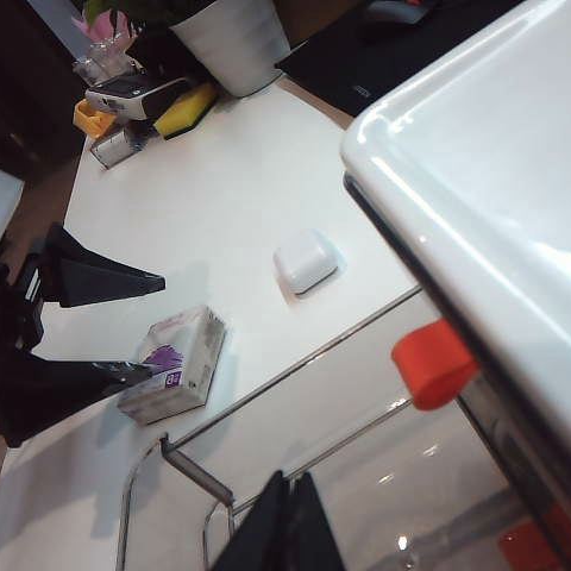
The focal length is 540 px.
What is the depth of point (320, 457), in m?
0.282
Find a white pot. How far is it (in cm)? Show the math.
Pixel: (236, 36)
Edge pixels: (203, 64), (278, 21)
Span in pixels = √((278 − 203)² + (64 − 21)²) = 86 px
Actual span ≈ 13.2 cm
Distance from the camera = focal length × actual span ÷ span in pixels = 540 × 13.2 ÷ 86 = 82.9 cm
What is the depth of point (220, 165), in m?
0.678
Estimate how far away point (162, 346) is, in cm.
37.3
